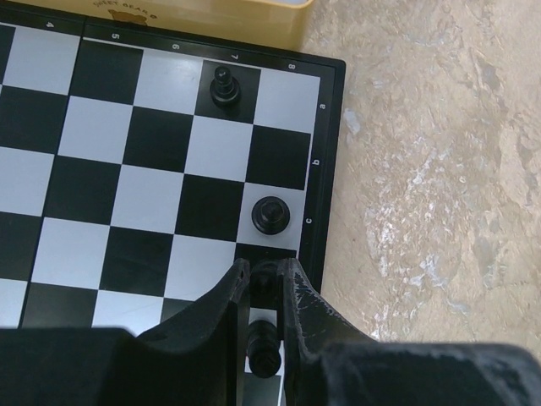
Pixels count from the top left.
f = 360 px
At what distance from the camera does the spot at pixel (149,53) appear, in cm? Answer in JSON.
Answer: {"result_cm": 19.6}
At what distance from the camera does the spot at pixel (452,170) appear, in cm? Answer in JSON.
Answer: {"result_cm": 21.6}
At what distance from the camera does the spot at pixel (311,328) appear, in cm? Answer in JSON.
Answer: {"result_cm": 8.0}
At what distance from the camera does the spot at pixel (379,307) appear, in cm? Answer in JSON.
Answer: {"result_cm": 20.4}
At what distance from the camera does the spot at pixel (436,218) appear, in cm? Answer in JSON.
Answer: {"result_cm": 21.2}
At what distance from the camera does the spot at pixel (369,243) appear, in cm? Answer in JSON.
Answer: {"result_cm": 20.8}
